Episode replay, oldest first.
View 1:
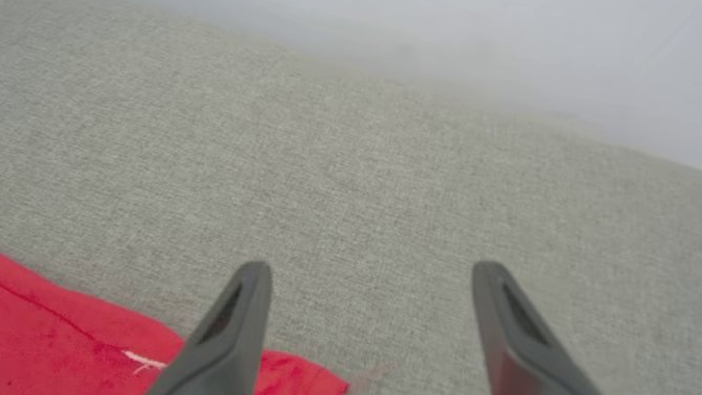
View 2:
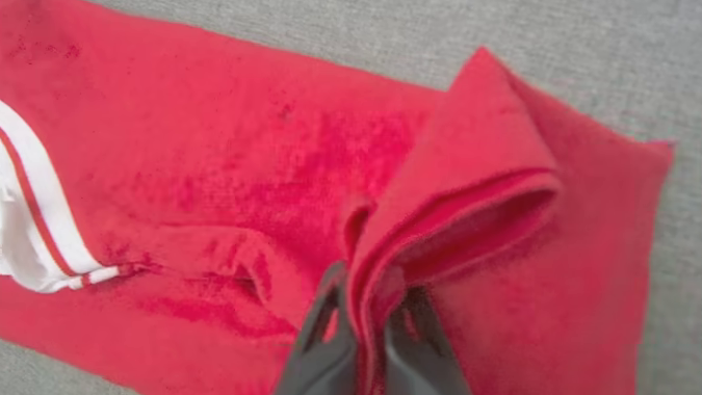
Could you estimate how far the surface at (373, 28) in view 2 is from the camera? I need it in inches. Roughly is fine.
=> Estimated at 8 inches.
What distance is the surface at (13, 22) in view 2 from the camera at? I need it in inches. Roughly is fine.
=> About 10 inches.
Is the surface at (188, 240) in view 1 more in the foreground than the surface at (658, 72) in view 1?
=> yep
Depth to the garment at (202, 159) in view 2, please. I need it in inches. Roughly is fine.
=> I'd say 8 inches.
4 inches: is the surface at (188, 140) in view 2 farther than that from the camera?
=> yep
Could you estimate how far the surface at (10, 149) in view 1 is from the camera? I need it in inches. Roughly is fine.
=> Somewhere near 10 inches.
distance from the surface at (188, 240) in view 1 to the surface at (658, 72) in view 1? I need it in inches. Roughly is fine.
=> About 18 inches.
